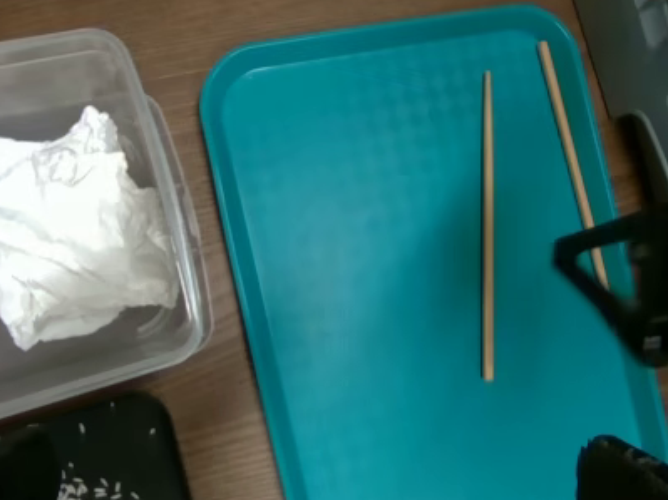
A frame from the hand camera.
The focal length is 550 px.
**Question:** What is the depth value of point x=166, y=470?
**Answer:** 367 millimetres, roughly.

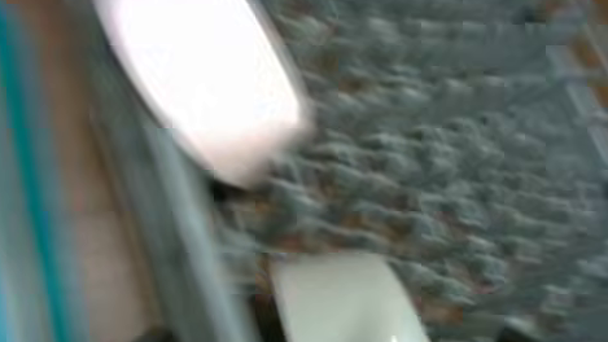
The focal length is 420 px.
**Question:** What is the depth value of point x=230, y=87?
**Answer:** 198 millimetres, roughly.

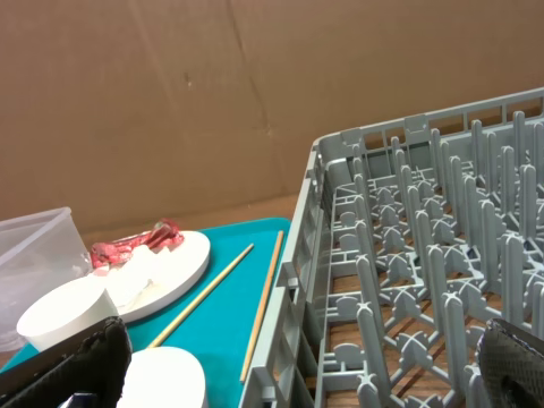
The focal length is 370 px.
**Question:** What is the depth value of point x=76, y=108?
**Answer:** 663 millimetres, roughly.

